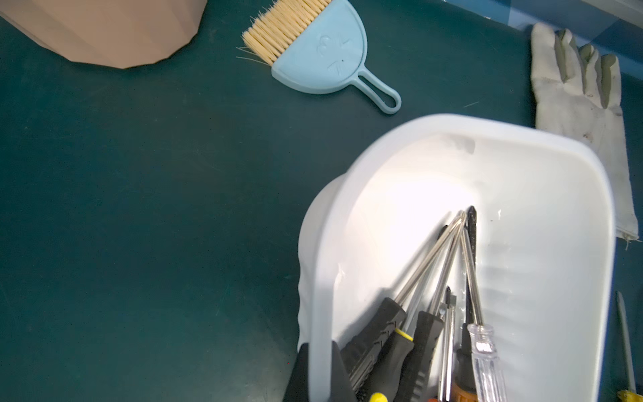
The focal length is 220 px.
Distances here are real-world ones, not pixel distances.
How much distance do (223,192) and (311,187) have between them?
0.071 m

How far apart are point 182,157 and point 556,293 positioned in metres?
0.261

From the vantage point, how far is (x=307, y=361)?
0.075 metres

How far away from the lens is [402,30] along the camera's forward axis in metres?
0.244

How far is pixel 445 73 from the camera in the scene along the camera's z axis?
0.802 feet

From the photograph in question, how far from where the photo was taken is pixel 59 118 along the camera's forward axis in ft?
0.556

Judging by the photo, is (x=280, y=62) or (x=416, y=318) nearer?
(x=416, y=318)

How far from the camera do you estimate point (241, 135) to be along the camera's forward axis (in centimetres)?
19.2

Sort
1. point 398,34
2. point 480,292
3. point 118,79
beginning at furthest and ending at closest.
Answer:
1. point 398,34
2. point 118,79
3. point 480,292

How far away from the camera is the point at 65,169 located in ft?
0.538

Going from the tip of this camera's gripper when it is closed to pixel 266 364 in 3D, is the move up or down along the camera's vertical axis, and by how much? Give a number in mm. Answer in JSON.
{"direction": "down", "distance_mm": 56}

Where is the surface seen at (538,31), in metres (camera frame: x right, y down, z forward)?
(0.262, -0.199, 0.268)

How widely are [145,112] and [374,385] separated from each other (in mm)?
241

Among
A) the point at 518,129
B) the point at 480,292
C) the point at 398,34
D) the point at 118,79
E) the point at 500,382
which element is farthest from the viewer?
the point at 398,34

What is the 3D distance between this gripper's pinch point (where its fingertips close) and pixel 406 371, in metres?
0.067

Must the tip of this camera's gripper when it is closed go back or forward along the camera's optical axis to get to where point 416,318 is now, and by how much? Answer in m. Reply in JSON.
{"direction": "forward", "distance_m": 0.054}

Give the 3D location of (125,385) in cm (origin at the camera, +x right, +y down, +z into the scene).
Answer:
(-12.8, 10.9, 14.8)

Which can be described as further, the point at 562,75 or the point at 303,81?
the point at 562,75

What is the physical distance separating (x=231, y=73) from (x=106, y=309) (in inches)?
7.69

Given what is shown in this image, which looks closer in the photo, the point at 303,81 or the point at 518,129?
the point at 518,129

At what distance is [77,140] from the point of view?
169 mm

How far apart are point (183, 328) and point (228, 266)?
0.159 feet

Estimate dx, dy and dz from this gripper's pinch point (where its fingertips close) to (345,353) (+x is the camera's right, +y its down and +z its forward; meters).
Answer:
(0.014, 0.021, 0.024)

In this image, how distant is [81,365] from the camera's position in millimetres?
146

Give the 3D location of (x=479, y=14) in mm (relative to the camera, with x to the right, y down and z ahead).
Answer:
(192, -218, 269)

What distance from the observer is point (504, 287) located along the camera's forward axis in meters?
0.144

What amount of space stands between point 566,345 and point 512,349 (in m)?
0.026
